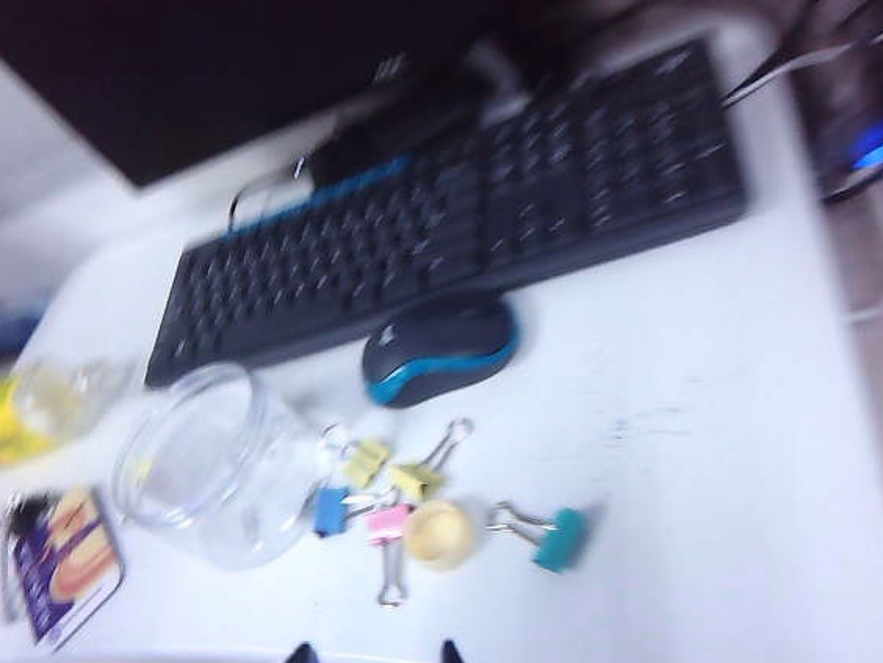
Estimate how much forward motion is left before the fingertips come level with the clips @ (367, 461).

24.8 cm

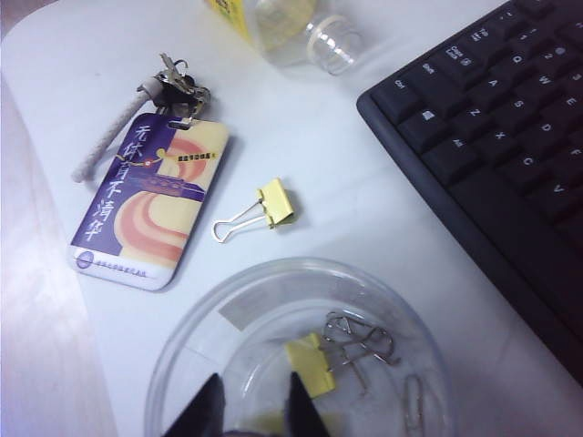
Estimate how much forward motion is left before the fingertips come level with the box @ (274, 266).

11.4 cm

